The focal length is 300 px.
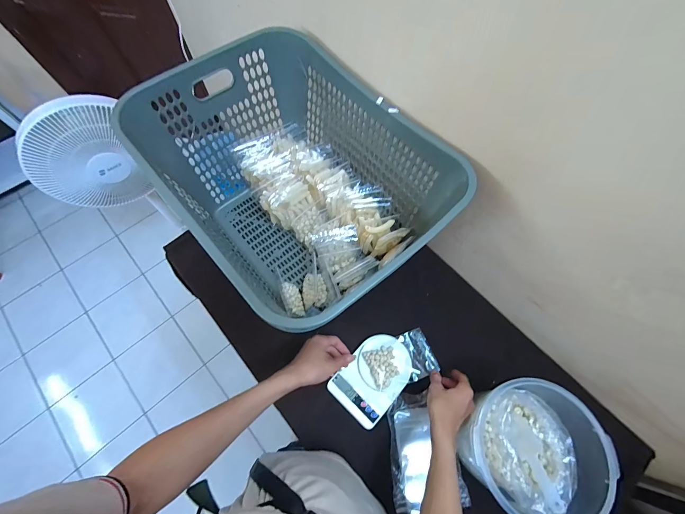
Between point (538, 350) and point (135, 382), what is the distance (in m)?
1.732

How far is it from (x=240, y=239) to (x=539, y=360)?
0.800 metres

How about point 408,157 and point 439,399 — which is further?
point 408,157

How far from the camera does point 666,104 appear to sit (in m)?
0.330

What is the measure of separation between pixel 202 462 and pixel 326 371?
0.219 m

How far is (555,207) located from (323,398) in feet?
1.883

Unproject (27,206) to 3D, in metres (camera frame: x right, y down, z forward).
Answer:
(-1.856, -0.295, 1.744)

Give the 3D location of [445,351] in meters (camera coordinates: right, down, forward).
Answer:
(0.257, 0.234, 0.737)

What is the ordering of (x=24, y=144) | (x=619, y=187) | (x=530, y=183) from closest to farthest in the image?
(x=619, y=187), (x=530, y=183), (x=24, y=144)

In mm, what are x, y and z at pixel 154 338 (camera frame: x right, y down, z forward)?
(-942, 407, 1480)

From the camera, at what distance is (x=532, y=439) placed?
1.752 ft

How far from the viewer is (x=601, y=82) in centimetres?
38.8

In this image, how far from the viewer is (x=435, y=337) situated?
2.459 ft

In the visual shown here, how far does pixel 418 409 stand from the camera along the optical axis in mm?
641

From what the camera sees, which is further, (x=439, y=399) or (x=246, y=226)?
(x=246, y=226)

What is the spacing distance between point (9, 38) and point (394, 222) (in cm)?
225.3

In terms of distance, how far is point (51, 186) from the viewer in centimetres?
79.6

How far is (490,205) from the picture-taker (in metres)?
0.583

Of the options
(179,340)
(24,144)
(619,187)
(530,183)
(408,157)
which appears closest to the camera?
(619,187)

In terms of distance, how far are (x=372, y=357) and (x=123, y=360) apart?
1.426 metres

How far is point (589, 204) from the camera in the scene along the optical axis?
424mm

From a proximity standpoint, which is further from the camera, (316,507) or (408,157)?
(408,157)

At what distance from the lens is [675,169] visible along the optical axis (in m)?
0.332
